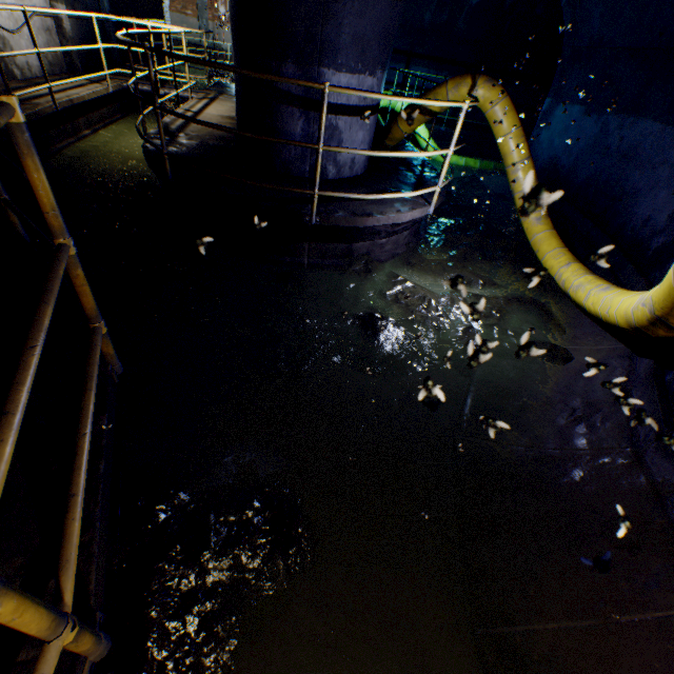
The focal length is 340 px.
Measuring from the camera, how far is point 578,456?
9.03 feet

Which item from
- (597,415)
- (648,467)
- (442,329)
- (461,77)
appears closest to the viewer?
(648,467)

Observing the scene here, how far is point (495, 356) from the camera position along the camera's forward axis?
384 centimetres

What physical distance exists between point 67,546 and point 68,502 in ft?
0.47

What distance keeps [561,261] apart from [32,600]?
614 cm

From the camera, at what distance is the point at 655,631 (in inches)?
75.0

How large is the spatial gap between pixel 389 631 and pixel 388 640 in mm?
44

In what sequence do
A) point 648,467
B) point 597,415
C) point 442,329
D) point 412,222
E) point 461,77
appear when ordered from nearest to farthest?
point 648,467
point 597,415
point 442,329
point 412,222
point 461,77

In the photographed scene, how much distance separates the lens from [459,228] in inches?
250

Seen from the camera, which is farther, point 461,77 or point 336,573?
point 461,77

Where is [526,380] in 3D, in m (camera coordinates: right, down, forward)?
(1.99, 0.46, 3.55)

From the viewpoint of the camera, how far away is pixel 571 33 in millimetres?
7230

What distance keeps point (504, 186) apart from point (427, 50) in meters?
5.75

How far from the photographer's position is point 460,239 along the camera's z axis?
5.68 meters

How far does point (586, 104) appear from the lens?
700cm

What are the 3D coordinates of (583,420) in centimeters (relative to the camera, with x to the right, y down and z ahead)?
(222, 75, 303)

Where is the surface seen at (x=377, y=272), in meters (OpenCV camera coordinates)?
(0.57, -0.91, 4.75)

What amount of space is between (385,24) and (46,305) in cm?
514

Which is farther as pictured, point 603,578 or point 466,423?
point 466,423

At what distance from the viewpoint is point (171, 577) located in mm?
1786

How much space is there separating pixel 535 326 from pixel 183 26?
31.2 metres

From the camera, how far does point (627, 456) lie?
2.63 meters

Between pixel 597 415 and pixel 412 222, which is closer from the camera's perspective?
pixel 597 415
